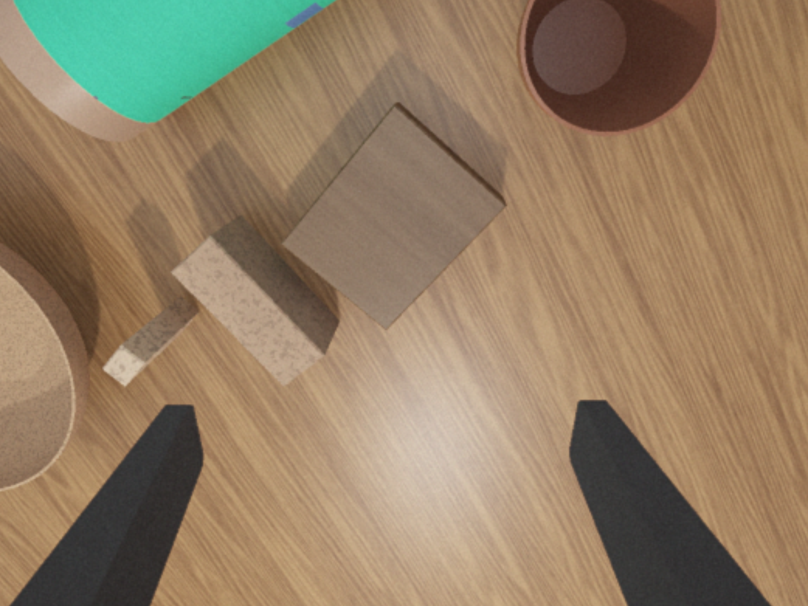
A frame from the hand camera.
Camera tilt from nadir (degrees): 23
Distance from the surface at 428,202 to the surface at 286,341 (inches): 3.4
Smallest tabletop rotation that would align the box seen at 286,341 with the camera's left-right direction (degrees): 50
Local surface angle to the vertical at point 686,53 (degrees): 5
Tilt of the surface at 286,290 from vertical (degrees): 0
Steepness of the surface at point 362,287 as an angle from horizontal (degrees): 0
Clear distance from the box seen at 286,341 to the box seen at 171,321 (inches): 1.1
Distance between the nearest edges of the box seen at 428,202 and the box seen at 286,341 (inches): 0.5
